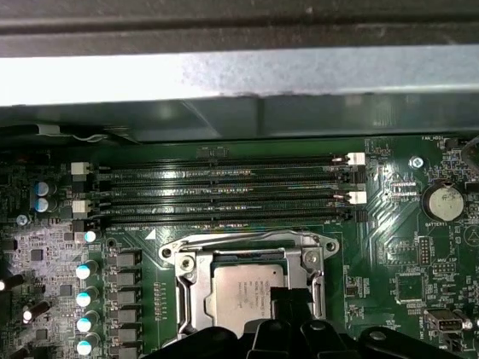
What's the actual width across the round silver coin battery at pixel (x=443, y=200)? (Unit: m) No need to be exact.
0.02 m
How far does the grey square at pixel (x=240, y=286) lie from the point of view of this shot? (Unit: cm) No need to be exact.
19 cm
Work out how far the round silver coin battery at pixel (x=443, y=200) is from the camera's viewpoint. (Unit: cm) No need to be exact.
19 cm
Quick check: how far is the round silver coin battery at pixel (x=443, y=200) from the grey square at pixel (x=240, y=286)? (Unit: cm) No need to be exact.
12 cm
